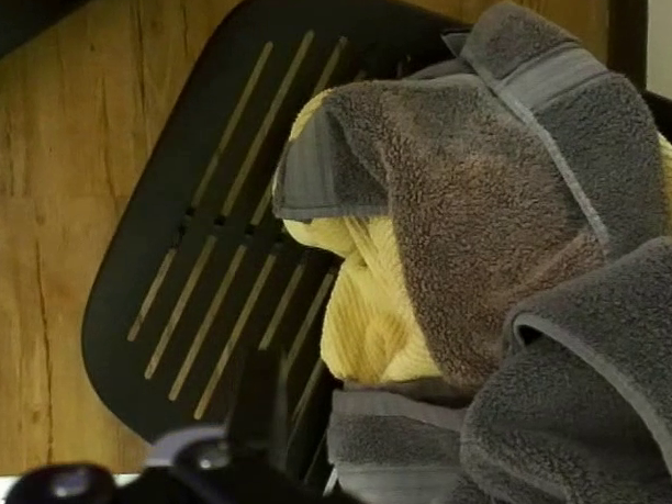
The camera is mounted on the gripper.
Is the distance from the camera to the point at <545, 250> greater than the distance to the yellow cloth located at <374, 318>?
No
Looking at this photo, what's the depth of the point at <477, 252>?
0.505 m
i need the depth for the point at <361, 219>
0.607 m
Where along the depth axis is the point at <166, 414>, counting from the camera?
0.669 m
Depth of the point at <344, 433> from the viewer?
0.622 m
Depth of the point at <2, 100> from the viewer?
1.107 m
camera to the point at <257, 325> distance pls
0.674 m
